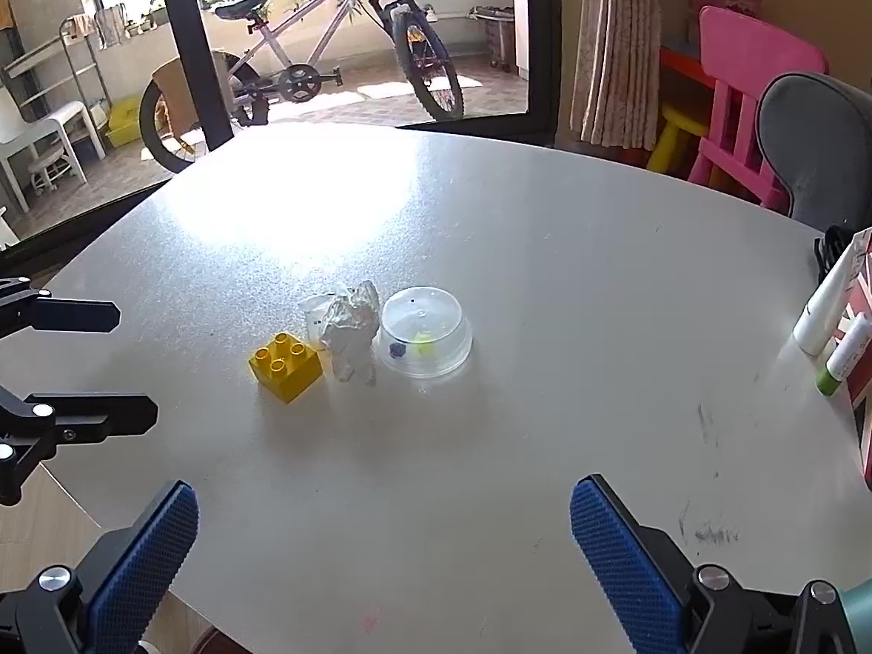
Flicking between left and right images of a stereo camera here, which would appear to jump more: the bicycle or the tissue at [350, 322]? The tissue
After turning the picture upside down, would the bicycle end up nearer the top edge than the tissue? No
